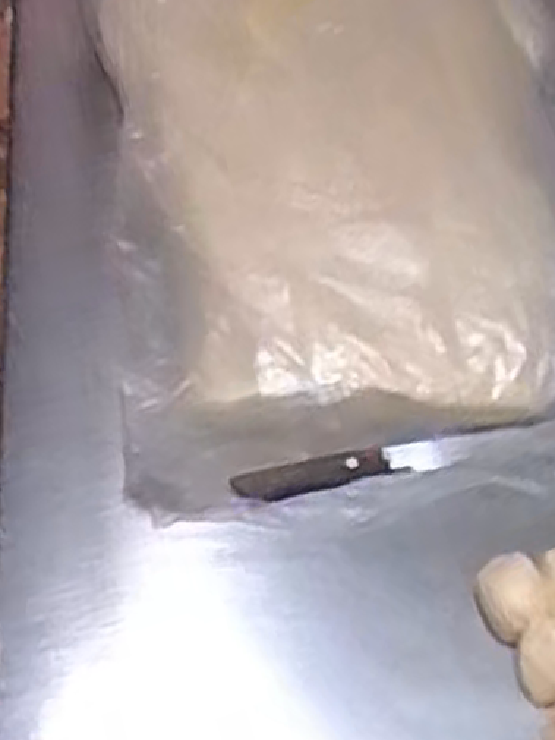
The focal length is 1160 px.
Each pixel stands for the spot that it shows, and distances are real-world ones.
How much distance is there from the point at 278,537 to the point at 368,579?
0.057 metres

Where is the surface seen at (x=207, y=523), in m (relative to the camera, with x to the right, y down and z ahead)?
(-0.040, 0.089, 0.664)

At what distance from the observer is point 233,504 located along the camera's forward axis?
67.8 centimetres

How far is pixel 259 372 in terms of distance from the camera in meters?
0.664

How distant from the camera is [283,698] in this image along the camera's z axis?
61.6 cm

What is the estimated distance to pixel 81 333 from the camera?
719 mm

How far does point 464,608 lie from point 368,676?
0.220 feet

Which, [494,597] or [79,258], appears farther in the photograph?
[79,258]

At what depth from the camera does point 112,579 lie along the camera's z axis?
64.0 centimetres

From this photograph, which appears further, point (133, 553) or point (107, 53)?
point (107, 53)

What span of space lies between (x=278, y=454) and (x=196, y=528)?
0.214ft

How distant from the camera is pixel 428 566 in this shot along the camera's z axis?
653mm

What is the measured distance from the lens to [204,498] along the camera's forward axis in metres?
0.669

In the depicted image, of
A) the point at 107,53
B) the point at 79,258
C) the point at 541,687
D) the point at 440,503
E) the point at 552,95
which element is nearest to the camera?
the point at 541,687

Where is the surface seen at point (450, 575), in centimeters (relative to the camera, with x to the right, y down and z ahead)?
(9.9, 11.7, 64.9)

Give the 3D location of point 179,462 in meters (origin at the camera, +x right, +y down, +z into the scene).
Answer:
(-0.056, 0.053, 0.659)

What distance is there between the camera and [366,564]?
654mm

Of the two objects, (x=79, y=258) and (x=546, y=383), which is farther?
(x=79, y=258)

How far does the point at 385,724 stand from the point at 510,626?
8.6 cm

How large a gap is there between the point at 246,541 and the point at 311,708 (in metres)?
0.102

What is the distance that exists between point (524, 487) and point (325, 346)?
0.477 ft

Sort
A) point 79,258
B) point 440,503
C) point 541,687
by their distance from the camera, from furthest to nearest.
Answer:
1. point 79,258
2. point 440,503
3. point 541,687

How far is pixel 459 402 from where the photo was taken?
2.271 ft
